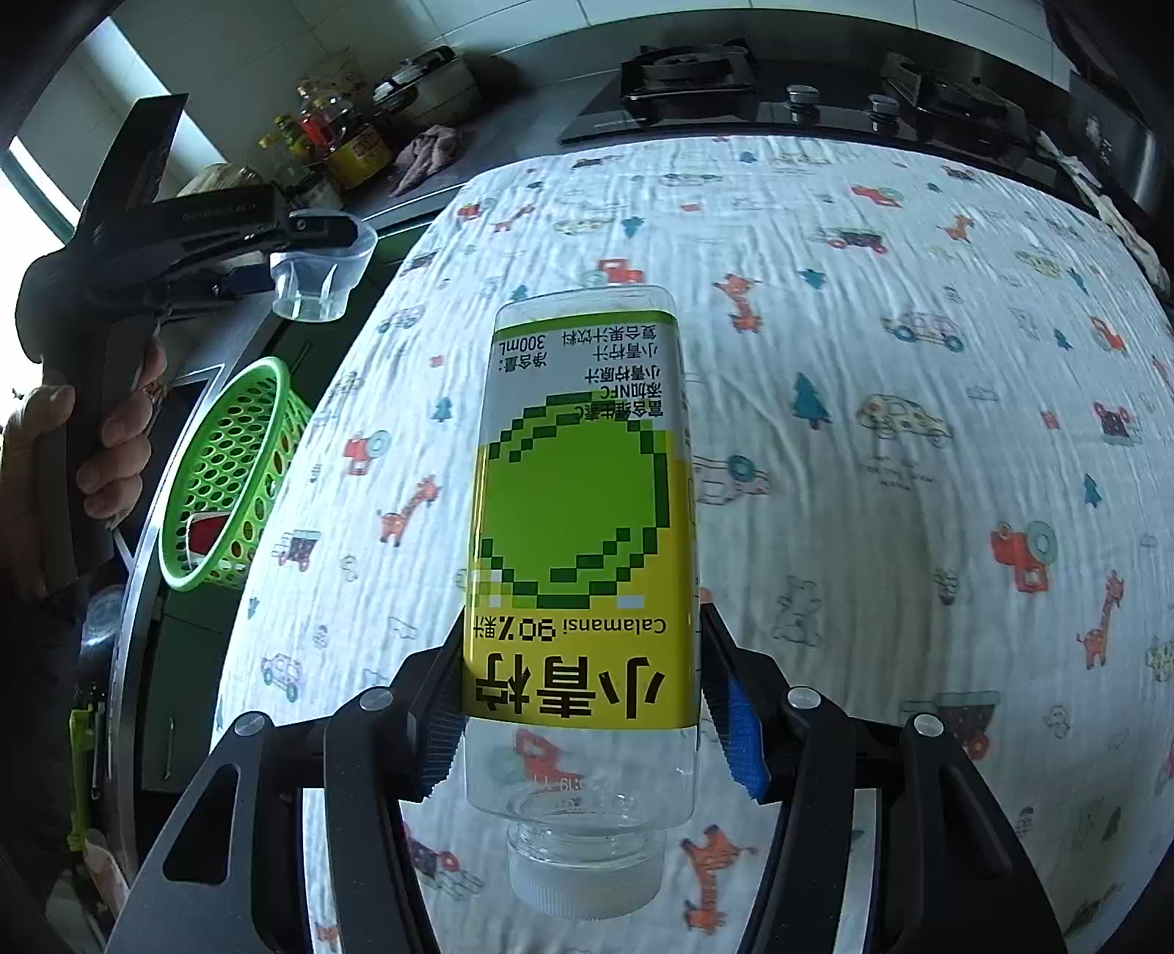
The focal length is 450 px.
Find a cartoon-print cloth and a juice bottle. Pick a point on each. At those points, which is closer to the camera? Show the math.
Cartoon-print cloth: at (931, 362), depth ≈ 17.7 cm
Juice bottle: at (580, 594), depth ≈ 8.9 cm
Depths: 8.9 < 17.7
Closer to the camera: juice bottle
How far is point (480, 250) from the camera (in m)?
0.344
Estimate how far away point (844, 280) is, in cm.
21.4
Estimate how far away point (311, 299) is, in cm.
19.4
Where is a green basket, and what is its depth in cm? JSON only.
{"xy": [234, 465], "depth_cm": 47.0}
